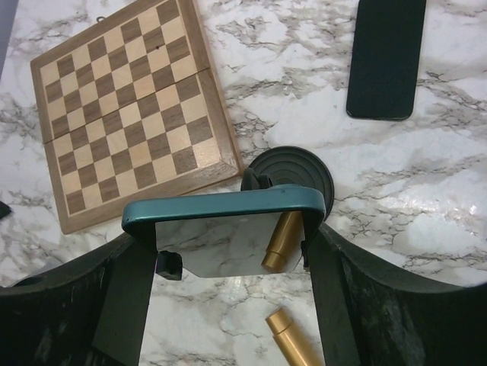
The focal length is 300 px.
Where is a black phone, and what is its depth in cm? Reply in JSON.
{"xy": [386, 57], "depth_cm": 33.8}
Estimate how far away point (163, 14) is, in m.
0.407
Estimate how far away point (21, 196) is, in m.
0.498
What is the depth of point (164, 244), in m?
0.127
